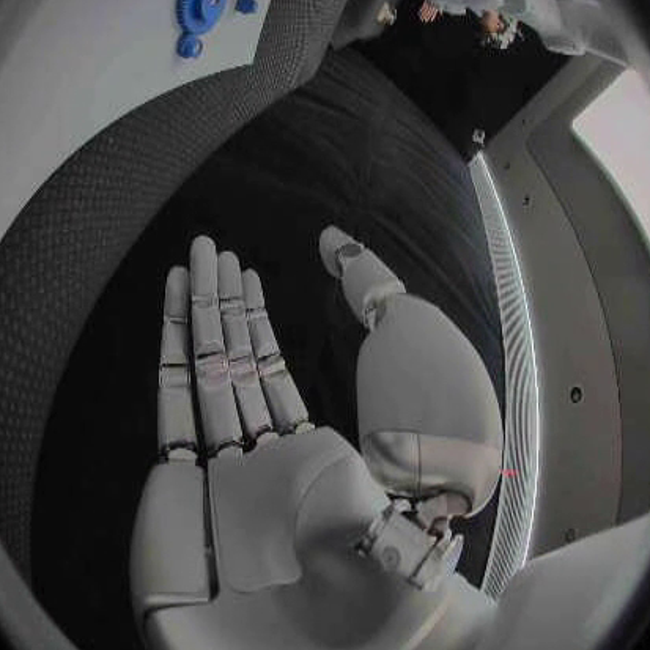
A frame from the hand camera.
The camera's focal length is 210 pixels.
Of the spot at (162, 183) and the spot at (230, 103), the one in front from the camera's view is the spot at (162, 183).
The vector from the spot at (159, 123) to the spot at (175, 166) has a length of 2.8 inches.
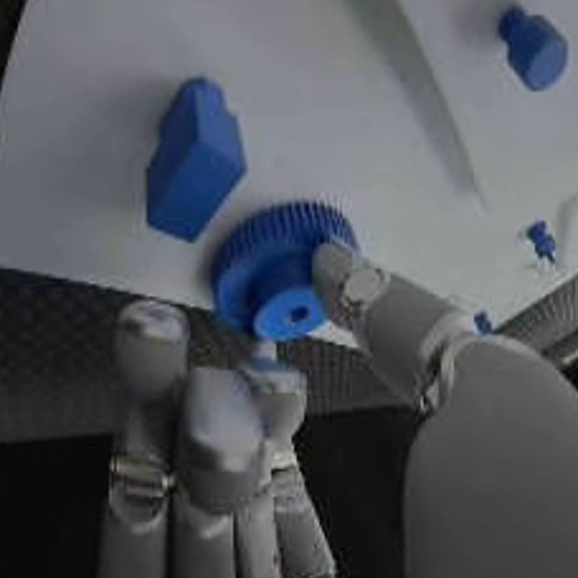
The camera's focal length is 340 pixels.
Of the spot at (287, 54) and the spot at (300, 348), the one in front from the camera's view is the spot at (287, 54).
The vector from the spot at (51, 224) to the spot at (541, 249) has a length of 9.2 inches.
